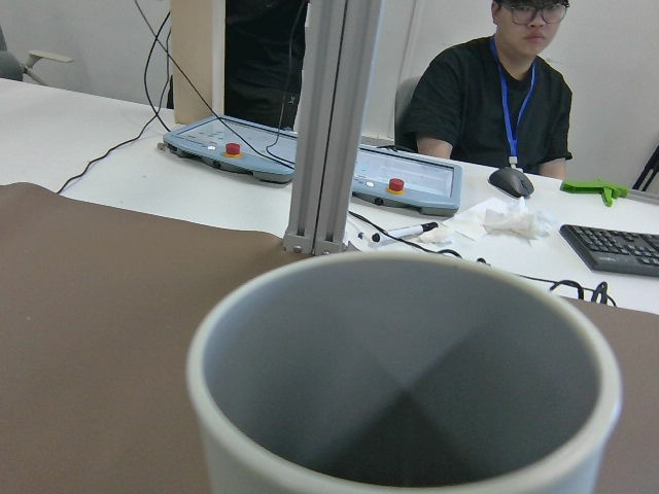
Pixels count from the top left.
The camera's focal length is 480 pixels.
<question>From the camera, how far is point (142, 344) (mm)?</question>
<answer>398 millimetres.</answer>
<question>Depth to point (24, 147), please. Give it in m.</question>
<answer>0.925 metres.</answer>
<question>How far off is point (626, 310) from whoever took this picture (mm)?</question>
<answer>542 millimetres.</answer>
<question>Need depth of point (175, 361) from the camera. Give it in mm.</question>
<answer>387 millimetres.</answer>
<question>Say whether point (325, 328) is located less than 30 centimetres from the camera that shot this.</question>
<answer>Yes.</answer>
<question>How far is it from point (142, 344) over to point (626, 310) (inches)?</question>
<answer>20.3 inches.</answer>
